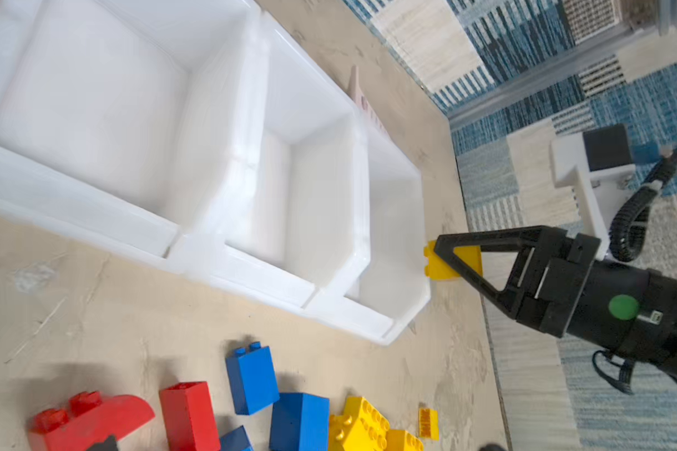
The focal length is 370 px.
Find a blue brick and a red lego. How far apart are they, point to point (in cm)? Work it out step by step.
Blue brick: at (252, 376), depth ≈ 27.0 cm
Red lego: at (189, 420), depth ≈ 21.4 cm
Difference across the image ≈ 3.0 cm
Depth difference = 27.0 - 21.4 = 5.6 cm
Total distance = sqrt(difference across the image^2 + depth difference^2) = sqrt(3.0^2 + 5.6^2) = 6.4 cm
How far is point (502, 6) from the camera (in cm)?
65.2
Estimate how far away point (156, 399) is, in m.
0.233
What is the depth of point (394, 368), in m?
0.444
